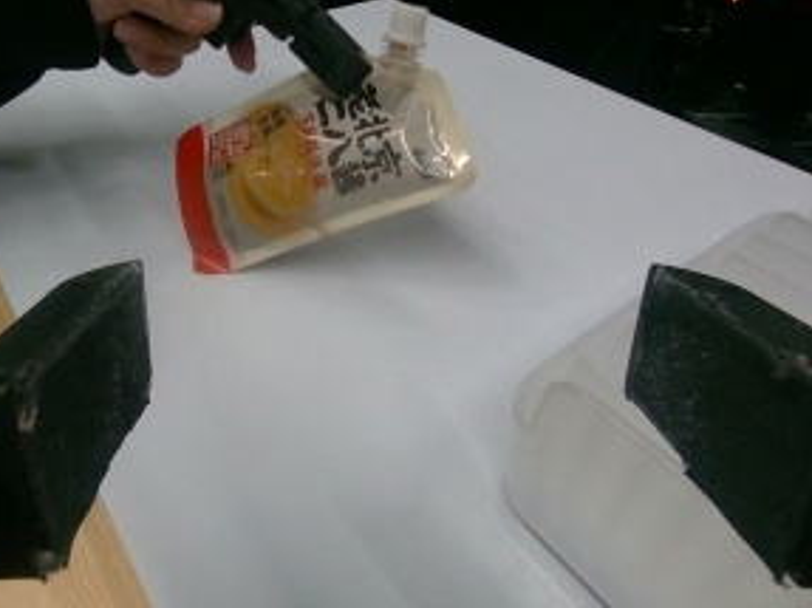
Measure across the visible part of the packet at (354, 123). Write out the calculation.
Physical span ~ 16.5 cm
Opposite edges: (179, 185), (449, 90)
Span in the image = sqrt((449 - 179)**2 + (185 - 90)**2) = 286 px
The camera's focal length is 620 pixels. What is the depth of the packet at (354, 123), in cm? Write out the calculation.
Distance from the camera = focal length * physical span / span in the image = 620 * 16.5 / 286 = 35.8 cm
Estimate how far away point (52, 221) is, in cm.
37.9
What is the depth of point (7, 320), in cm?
33.9
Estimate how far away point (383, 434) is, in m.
0.267
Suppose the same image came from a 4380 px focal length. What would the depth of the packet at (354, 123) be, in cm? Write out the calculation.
Distance from the camera = focal length * physical span / span in the image = 4380 * 16.5 / 286 = 252.7 cm
